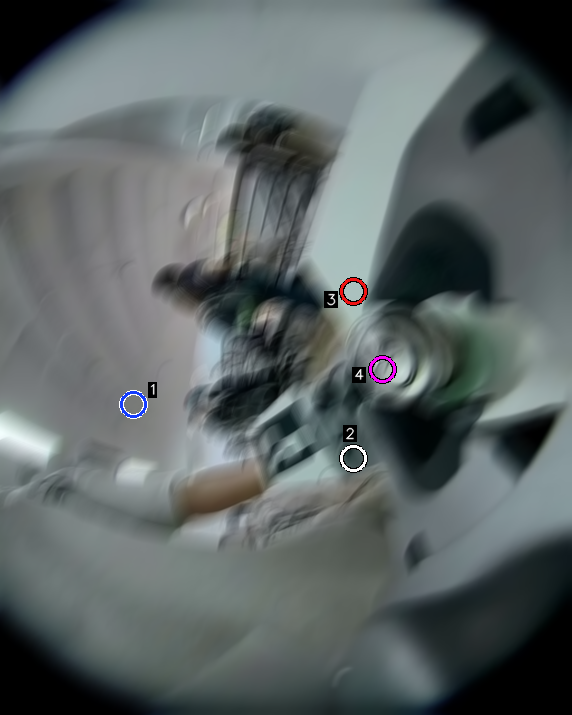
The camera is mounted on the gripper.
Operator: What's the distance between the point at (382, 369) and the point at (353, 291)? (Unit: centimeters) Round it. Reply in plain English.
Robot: I'd say 27 centimetres.
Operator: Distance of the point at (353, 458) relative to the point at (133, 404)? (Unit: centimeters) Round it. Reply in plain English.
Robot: The distance is about 517 centimetres.
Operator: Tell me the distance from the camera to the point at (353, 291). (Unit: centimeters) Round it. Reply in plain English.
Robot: Depth: 29 centimetres.
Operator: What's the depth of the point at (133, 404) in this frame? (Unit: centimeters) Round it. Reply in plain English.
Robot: It's roughly 329 centimetres from the lens.
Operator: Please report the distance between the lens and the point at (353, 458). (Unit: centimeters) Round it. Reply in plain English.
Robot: I'd estimate 13 centimetres.
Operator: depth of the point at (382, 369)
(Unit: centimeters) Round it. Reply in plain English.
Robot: Estimated at 7 centimetres.
